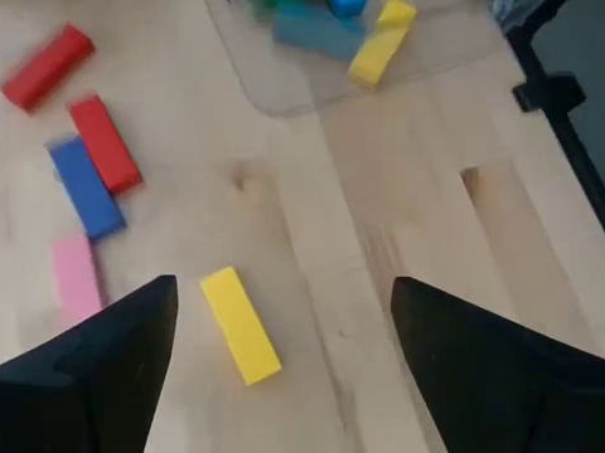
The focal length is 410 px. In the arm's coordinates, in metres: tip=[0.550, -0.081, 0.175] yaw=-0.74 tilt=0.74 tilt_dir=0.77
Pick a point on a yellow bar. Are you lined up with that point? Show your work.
Yellow bar: pixel (241, 326)
Spot straight below the gripper: (252, 355)
Gap right in the picture: about -0.007 m
Gap up in the picture: about 0.018 m
Picture right, in the arm's axes = (cos(yaw), sin(yaw)) = (cos(-0.74), sin(-0.74)) = (0.738, -0.674)
Picture up, in the arm's axes = (-sin(yaw), cos(yaw)) = (0.674, 0.738)
Move = gap right * picture right + gap up * picture up = -0.007 * (0.738, -0.674) + 0.018 * (0.674, 0.738) = (0.007, 0.018) m
Target = tip + move = (0.550, -0.081) + (0.007, 0.018) = (0.557, -0.063) m
Distance to move = sqrt(0.007^2 + 0.018^2) = 0.019 m
Lined up (within 0.02 m)? 0.019 < 0.02, so yes
